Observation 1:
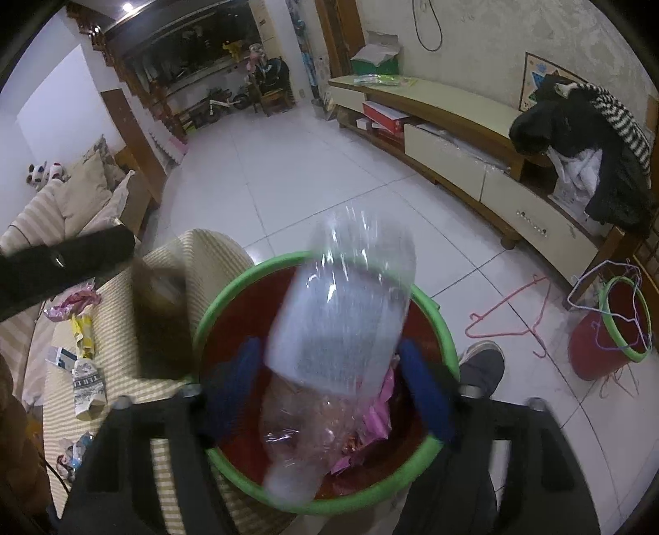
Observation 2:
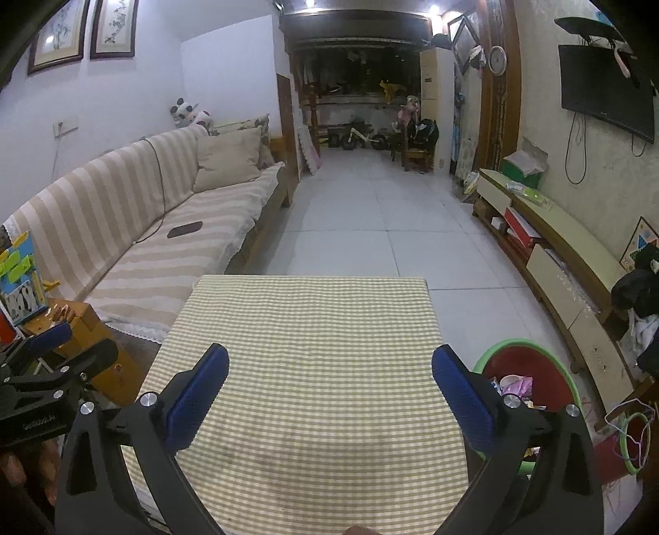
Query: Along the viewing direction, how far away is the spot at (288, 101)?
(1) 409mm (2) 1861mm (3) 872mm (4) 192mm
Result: 2
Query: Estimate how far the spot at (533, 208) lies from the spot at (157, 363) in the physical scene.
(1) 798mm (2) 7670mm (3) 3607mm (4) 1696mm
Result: 4
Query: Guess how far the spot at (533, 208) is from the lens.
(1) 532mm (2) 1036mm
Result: 2
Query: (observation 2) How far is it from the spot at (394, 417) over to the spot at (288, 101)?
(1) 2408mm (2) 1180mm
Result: 1
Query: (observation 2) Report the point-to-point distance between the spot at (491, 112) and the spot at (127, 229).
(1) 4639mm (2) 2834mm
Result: 2
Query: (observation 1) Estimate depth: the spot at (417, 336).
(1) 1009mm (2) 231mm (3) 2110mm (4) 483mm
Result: 2
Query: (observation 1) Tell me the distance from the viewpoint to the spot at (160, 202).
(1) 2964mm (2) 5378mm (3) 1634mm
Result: 3
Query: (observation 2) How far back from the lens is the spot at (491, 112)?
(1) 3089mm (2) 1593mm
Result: 2
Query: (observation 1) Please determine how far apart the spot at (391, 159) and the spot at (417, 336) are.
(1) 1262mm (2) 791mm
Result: 1
